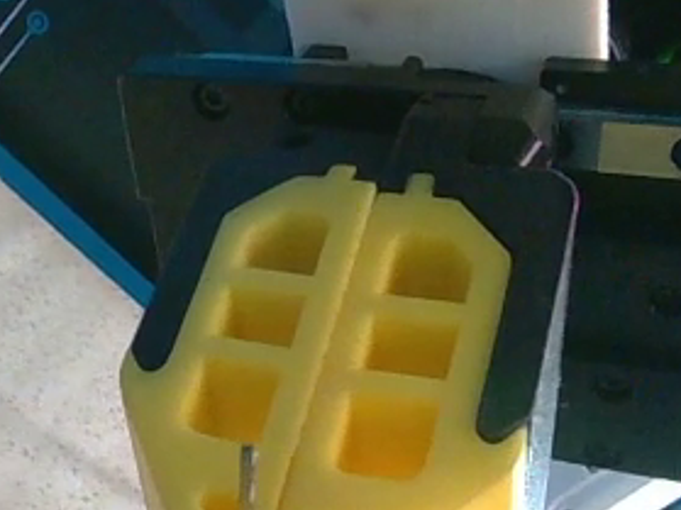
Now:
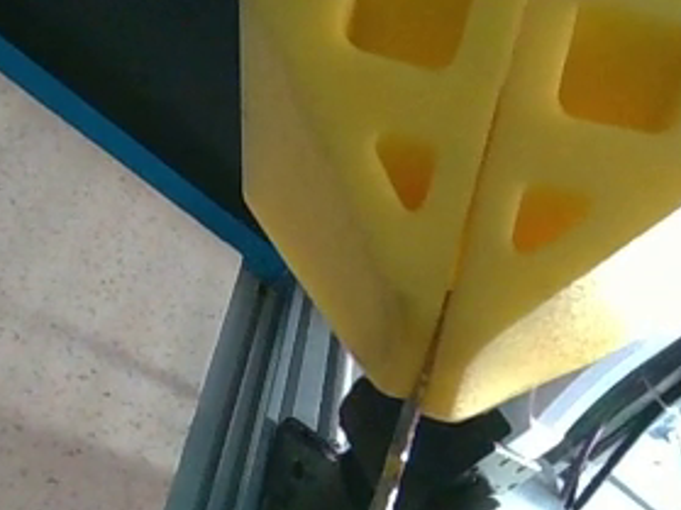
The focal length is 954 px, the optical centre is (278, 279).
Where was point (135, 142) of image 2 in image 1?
[150, 284]
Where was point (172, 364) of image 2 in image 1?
hidden
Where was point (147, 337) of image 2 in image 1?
hidden
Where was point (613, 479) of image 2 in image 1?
out of view
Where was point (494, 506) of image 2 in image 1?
out of view
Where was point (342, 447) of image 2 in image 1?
out of view
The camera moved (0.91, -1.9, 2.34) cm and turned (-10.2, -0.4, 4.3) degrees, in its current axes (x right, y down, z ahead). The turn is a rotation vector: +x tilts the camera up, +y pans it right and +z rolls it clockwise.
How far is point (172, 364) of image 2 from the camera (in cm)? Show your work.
In image 1: hidden, so can't triangulate
Depth by eye: about 57.1 cm
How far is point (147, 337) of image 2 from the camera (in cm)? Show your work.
In image 1: hidden, so can't triangulate
Depth by eye: about 57.4 cm
